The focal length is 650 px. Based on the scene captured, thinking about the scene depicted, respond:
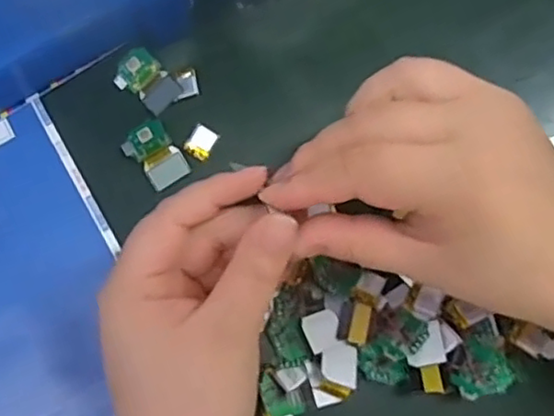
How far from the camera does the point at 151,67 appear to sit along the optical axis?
0.359 m

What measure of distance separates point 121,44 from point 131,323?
174 mm

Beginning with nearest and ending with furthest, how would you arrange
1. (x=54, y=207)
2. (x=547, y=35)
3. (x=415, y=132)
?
(x=415, y=132)
(x=54, y=207)
(x=547, y=35)

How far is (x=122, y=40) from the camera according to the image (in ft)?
1.177

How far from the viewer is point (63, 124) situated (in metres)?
0.351

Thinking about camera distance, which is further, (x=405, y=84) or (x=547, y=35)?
(x=547, y=35)

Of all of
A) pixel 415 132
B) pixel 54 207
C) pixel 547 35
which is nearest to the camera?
pixel 415 132

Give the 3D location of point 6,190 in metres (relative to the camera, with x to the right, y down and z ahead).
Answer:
(-0.147, -0.009, 0.342)

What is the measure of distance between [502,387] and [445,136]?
0.151 meters

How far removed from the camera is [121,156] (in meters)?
0.351

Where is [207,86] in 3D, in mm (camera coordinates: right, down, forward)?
(-40, -70, 365)

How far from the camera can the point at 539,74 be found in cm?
37.8

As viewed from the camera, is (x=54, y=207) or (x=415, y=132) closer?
(x=415, y=132)

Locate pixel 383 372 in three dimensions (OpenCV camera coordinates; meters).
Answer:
(0.051, 0.080, 0.338)

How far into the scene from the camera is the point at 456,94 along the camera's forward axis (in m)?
0.255

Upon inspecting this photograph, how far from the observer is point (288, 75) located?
37.3cm

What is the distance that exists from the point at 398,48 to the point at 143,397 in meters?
0.237

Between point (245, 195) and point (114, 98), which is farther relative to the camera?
point (114, 98)

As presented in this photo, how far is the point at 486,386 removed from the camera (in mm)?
328

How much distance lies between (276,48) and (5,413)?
246 millimetres

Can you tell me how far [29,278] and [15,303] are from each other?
0.015m

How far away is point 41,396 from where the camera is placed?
1.094 ft

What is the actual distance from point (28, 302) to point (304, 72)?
0.650 feet
